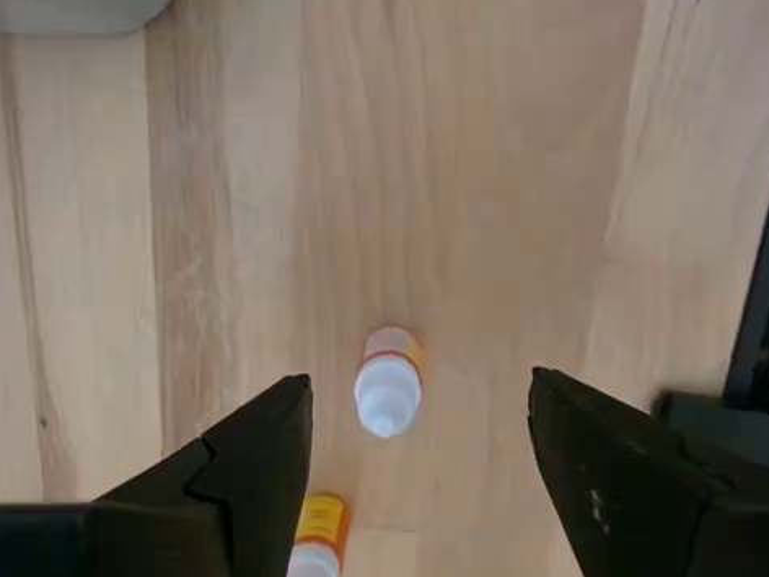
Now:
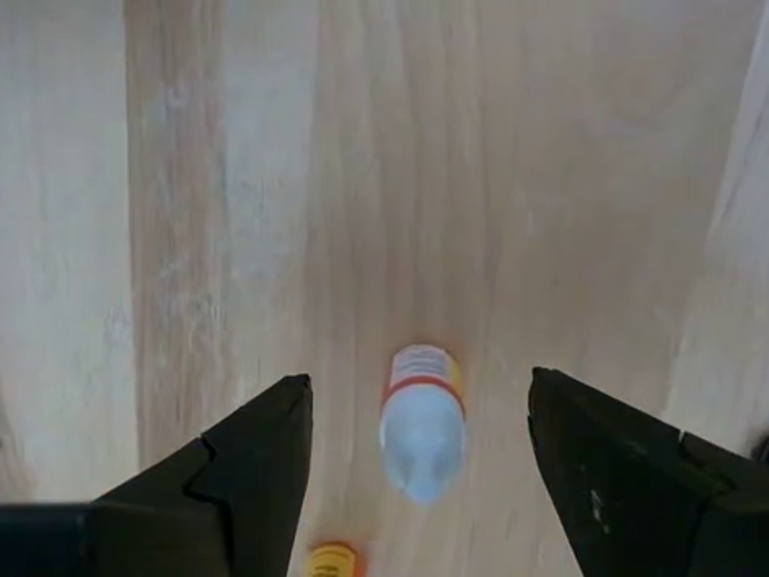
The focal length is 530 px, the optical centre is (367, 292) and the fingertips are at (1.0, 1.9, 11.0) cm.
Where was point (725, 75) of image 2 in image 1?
[611, 112]
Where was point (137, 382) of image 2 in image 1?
[160, 367]
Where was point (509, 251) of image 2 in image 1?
[455, 251]
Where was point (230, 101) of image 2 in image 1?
[232, 137]
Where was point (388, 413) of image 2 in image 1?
[361, 379]
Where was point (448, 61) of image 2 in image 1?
[402, 104]
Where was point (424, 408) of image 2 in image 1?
[390, 375]
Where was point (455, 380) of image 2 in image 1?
[414, 353]
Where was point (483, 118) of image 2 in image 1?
[430, 147]
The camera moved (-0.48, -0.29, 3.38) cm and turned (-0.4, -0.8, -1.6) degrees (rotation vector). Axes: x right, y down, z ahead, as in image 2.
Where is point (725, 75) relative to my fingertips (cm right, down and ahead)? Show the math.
In image 1: (611, 112)
Lens distortion: small
With the camera's turn undone = (611, 112) rotated by (0.4, 0.8, 1.6) degrees = (626, 114)
Disparity in x = 626 - 725 = -99 px
Pixels from centre = 626 - 367 = 259 px
Depth = (focal length × move right - pixels from centre × move ahead) / disparity = (530 × (-0.48) - 259 × 3.38) / (-99) = (-254.4 - 875.42) / (-99) = -1129.82 / (-99) = 11.4 cm
Right of the camera = (x - centre x) × depth / focal length = (725 - 367) × 11.4 / 530 = 7.7 cm
Down from the camera = (y - centre y) × depth / focal length = (75 - 292) × 11.4 / 530 = -4.7 cm
Offset = (right, down, depth) - fingertips = (7.7, -4.7, 11.4) - (1.0, 1.9, 11.0) = (6.7, -6.6, 0.4) cm
Between the fingers? no
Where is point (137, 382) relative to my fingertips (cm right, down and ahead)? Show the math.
In image 1: (160, 367)
Lens distortion: small
With the camera's turn undone = (160, 367) rotated by (0.4, 0.8, 1.6) degrees = (167, 357)
Disparity in x = 167 - 137 = 30 px
Pixels from centre = 167 - 367 = -200 px
Depth = (focal length × move right - pixels from centre × move ahead) / disparity = (530 × (-0.48) - (-200) × 3.38) / 30 = (-254.4 - (-676)) / 30 = 421.6 / 30 = 14.1 cm
Right of the camera = (x - centre x) × depth / focal length = (137 - 367) × 14.1 / 530 = -6.1 cm
Down from the camera = (y - centre y) × depth / focal length = (382 - 292) × 14.1 / 530 = 2.4 cm
Offset = (right, down, depth) - fingertips = (-6.1, 2.4, 14.1) - (1.0, 1.9, 11.0) = (-7.1, 0.5, 3.1) cm
Between the fingers? no
